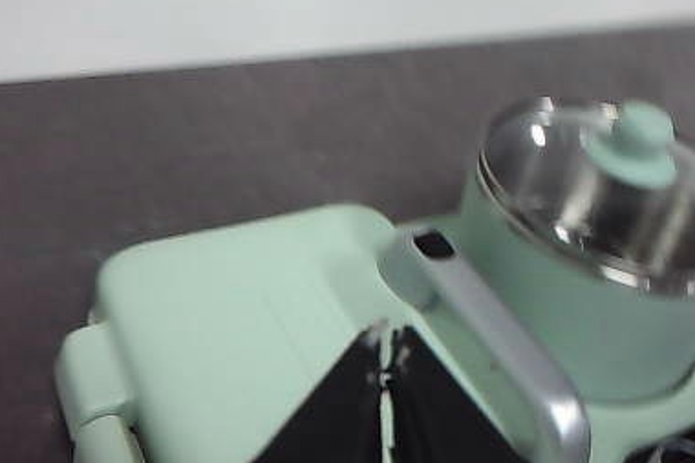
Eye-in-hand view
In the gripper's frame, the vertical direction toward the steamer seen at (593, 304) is down.
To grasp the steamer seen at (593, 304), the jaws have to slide right.
